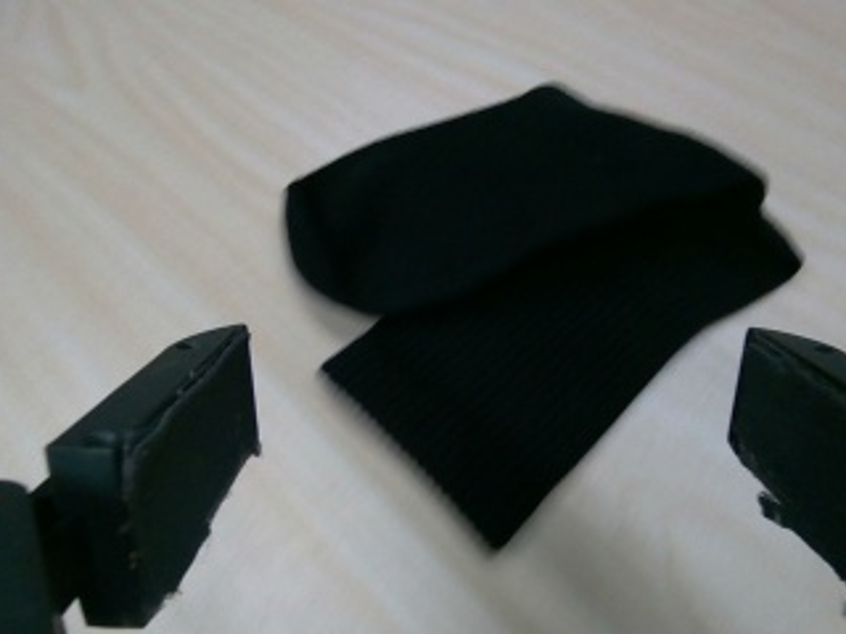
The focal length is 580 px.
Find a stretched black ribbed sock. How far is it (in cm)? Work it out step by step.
Location: (548, 233)
Opposite edges: (358, 401), (652, 127)
Size in pixels = sqrt((652 - 358)**2 + (401 - 127)**2) = 402 px
Real size ~ 13.9 cm
Depth = focal length * real size / size in pixels = 580 * 13.9 / 402 = 20.1 cm
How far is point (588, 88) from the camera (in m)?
0.218
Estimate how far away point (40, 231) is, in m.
0.224
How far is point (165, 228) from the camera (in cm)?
21.6
